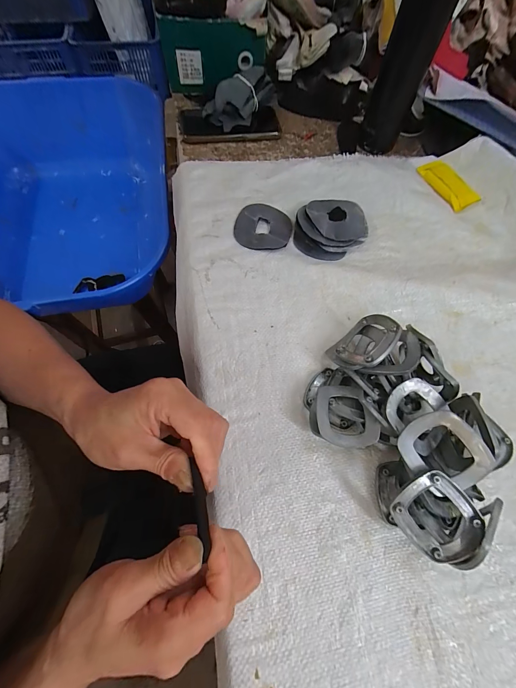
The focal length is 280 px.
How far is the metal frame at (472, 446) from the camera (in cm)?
23.4
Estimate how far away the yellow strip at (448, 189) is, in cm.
45.1
